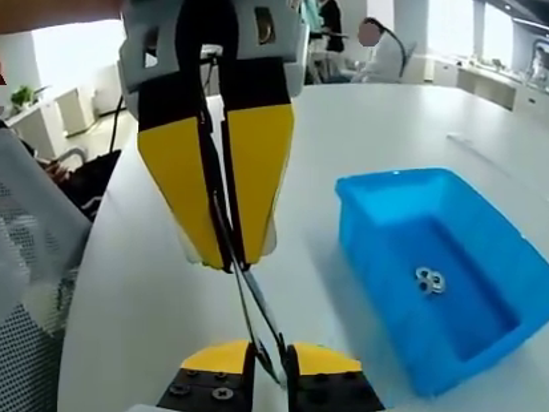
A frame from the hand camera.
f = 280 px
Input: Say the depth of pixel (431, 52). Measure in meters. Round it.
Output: 3.47 m
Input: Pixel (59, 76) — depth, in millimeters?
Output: 2952 mm
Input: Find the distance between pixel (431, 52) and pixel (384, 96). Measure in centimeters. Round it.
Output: 415 cm
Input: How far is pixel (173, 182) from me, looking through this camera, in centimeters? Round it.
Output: 8 cm
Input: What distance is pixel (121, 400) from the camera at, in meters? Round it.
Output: 0.12 m
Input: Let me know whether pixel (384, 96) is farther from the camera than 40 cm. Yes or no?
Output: yes
